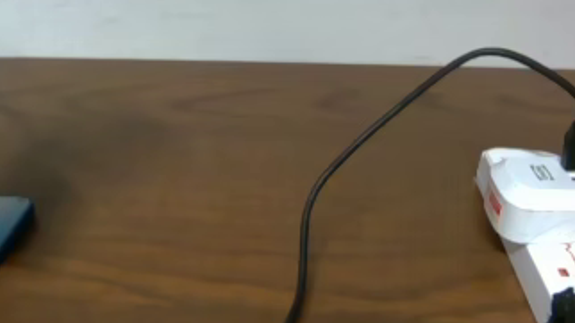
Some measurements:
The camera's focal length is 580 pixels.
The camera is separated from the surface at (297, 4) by 593 mm.
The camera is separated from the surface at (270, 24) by 605 mm.
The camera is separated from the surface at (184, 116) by 513 mm.
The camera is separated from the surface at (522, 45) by 608 mm.
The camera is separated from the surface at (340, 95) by 550 mm.
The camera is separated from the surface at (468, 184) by 430 mm.
